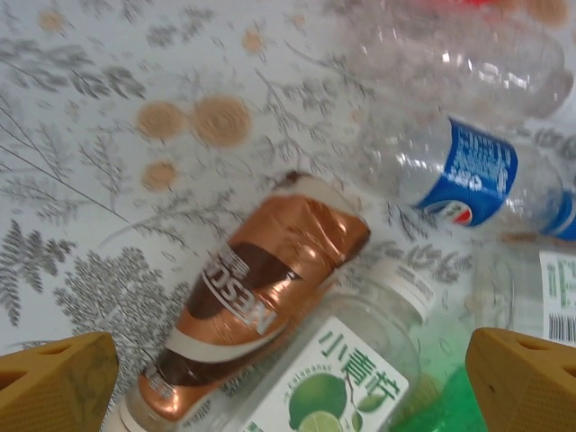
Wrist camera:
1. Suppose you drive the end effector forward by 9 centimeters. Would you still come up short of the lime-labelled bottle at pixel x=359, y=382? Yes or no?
no
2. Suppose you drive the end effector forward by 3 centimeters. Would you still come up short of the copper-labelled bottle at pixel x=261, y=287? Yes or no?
yes
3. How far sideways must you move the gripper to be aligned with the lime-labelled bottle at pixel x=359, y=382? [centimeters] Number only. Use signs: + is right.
+3
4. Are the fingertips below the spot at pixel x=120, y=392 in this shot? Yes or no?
no
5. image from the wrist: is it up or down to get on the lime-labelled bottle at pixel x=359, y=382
down
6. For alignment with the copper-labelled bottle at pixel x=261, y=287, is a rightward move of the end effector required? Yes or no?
no
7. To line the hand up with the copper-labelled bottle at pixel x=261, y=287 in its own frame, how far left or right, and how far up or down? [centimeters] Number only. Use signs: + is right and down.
-1, +3
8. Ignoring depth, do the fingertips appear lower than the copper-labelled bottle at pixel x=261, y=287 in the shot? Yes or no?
yes
